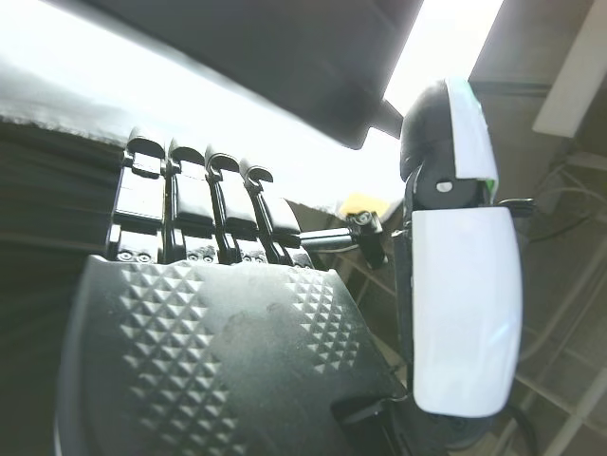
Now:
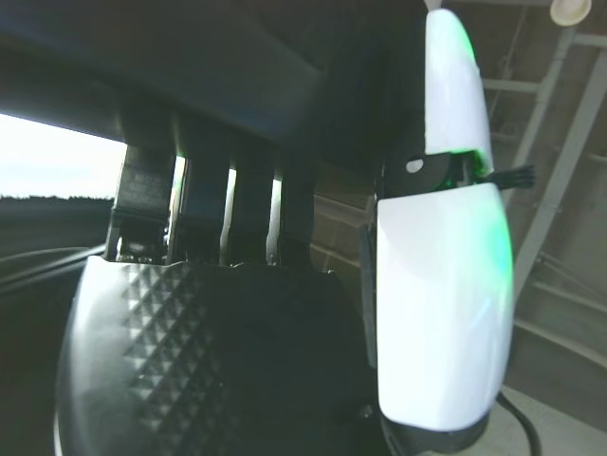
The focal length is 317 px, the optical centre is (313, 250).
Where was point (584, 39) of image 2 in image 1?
out of view
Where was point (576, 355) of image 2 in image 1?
out of view
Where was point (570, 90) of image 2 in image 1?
out of view
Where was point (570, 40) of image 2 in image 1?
out of view
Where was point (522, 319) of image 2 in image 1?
out of view
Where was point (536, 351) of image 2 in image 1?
out of view
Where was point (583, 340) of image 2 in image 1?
out of view
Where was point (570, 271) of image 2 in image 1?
out of view
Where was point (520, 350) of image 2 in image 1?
out of view
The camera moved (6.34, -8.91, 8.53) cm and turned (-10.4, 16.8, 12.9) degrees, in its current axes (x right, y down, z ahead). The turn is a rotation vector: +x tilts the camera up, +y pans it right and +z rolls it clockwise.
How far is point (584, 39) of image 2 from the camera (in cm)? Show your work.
Same point in image 1: out of view, so can't triangulate
Estimated depth ≈ 149.6 cm
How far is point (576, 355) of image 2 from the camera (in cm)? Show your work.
Same point in image 1: out of view, so can't triangulate
Estimated depth ≈ 205.5 cm
